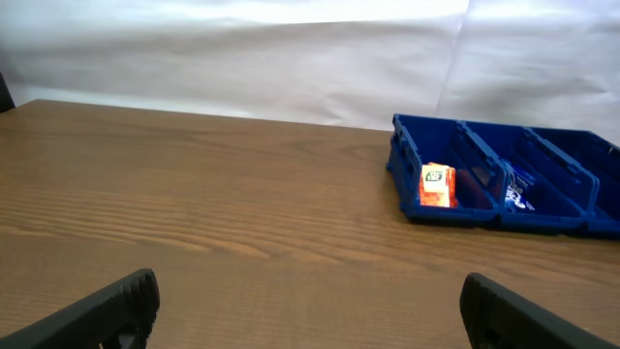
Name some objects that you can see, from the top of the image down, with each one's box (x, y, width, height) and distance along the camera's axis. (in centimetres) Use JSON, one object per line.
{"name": "blue plastic bin", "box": [387, 114, 119, 111], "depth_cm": 46.9}
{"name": "blue plastic bin", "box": [466, 121, 133, 113], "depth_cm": 37.4}
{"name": "blue plastic bin", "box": [533, 128, 87, 110], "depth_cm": 43.1}
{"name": "orange tic tac box", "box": [418, 163, 39, 44], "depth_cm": 37.7}

